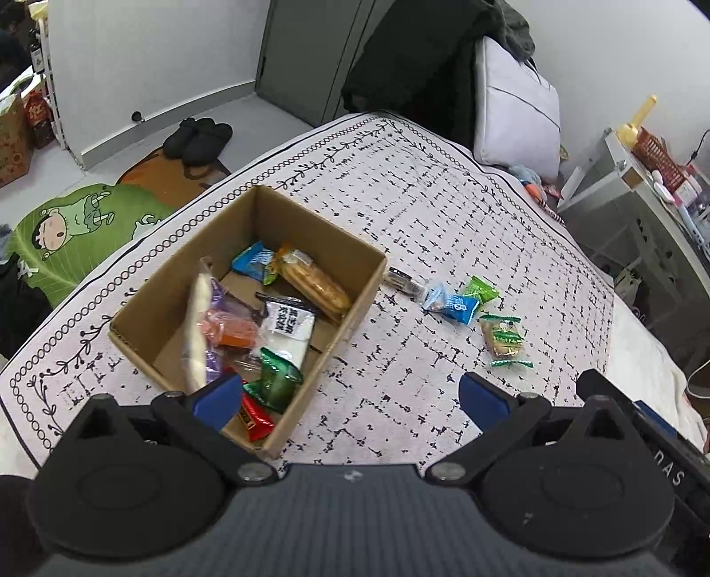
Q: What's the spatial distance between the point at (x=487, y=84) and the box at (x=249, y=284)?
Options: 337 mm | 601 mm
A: 601 mm
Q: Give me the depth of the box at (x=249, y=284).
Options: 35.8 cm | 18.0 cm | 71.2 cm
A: 35.8 cm
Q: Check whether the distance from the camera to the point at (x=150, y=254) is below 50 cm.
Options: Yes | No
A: Yes
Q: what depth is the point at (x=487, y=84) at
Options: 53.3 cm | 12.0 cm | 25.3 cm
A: 53.3 cm
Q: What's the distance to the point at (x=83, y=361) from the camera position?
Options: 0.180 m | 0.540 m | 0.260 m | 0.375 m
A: 0.260 m
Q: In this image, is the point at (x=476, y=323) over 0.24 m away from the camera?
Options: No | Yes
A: Yes
